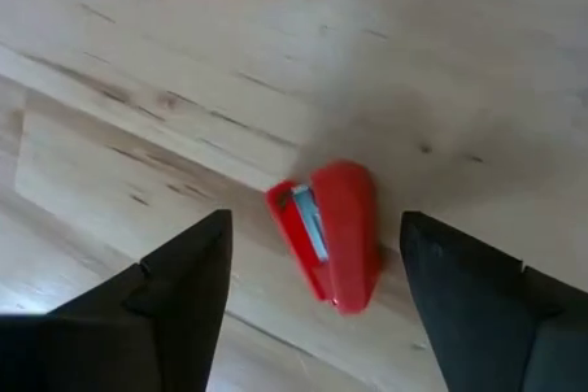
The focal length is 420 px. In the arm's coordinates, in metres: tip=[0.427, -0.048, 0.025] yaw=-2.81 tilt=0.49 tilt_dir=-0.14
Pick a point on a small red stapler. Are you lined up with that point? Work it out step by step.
Small red stapler: at (327, 236)
Going straight down, the gripper lands at: (327, 234)
Gap right in the picture ≈ 0.001 m
Gap up in the picture ≈ 0.001 m
Picture right, in the arm's axes = (cos(yaw), sin(yaw)) = (cos(-2.81), sin(-2.81)) = (-0.946, -0.326)
Picture up, in the arm's axes = (-sin(yaw), cos(yaw)) = (0.326, -0.946)
Move = gap right × picture right + gap up × picture up = 0.001 × (-0.946, -0.326) + 0.001 × (0.326, -0.946) = (-0.001, -0.001) m
Target = tip + move = (0.427, -0.048) + (-0.001, -0.001) = (0.426, -0.049) m
Length of the move = √((-0.001)² + (-0.001)²) = 0.001 m
Lined up (within 0.02 m)? 0.001 < 0.02, so yes
